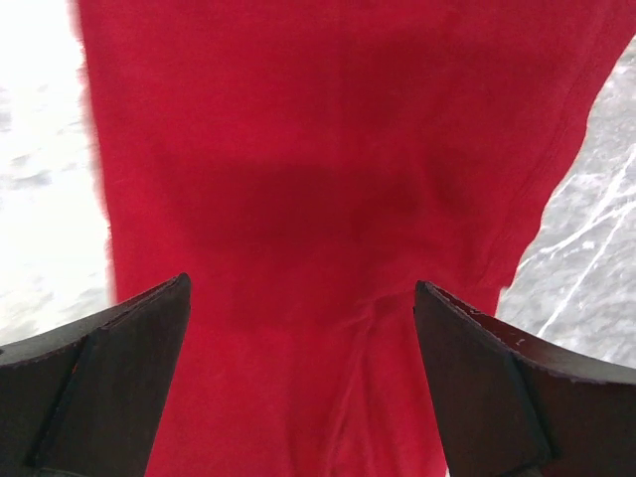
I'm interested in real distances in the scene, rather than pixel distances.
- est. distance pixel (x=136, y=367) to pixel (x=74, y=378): 27 mm
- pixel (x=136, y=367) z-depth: 106 mm
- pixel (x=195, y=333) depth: 226 mm
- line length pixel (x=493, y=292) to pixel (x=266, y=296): 144 mm
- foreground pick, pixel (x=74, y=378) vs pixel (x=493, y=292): Pixel (x=74, y=378)
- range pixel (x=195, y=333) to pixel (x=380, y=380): 120 mm
